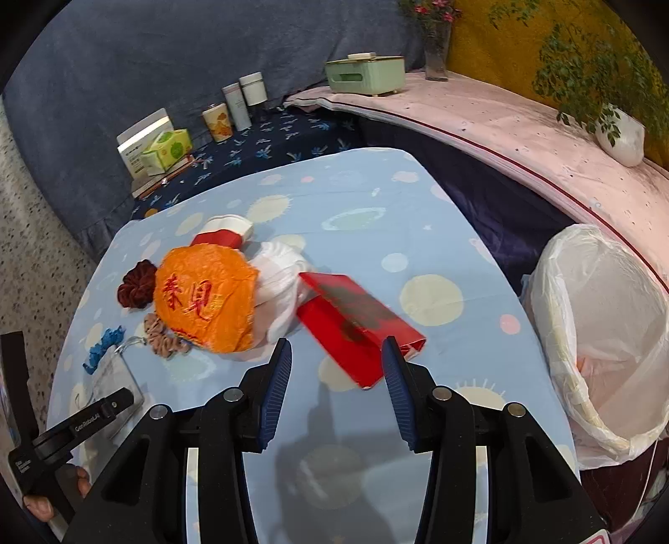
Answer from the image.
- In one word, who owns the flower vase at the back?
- Unknown
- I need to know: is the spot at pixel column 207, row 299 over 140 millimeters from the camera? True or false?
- true
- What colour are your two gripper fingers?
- Black
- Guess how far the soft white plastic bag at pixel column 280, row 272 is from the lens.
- The distance from the camera to the soft white plastic bag at pixel column 280, row 272 is 220 millimeters.
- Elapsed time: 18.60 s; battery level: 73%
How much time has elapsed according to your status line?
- 18.60 s
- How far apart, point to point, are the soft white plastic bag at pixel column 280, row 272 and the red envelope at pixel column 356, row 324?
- The soft white plastic bag at pixel column 280, row 272 and the red envelope at pixel column 356, row 324 are 96 millimeters apart.
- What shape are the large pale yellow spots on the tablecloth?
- Roughly round
